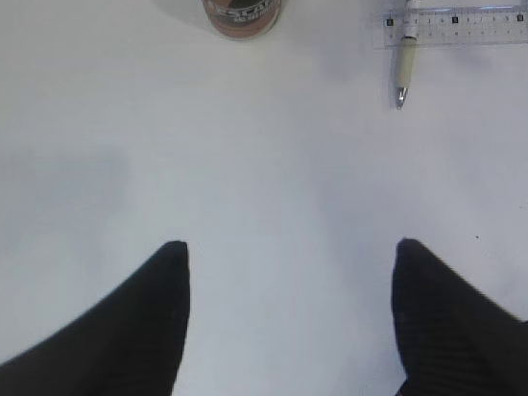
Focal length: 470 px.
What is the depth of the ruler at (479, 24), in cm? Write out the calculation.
True size ≈ 3.0 cm
Edge pixels: (479, 7), (481, 44)
Size in the image = √((481 − 479)² + (44 − 7)²) = 37 px
Depth = focal length × true size / size in the image = 470 × 3.0 / 37 = 38.1 cm
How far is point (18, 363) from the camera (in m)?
0.069
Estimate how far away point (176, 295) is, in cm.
10.6
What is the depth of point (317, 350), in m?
0.345
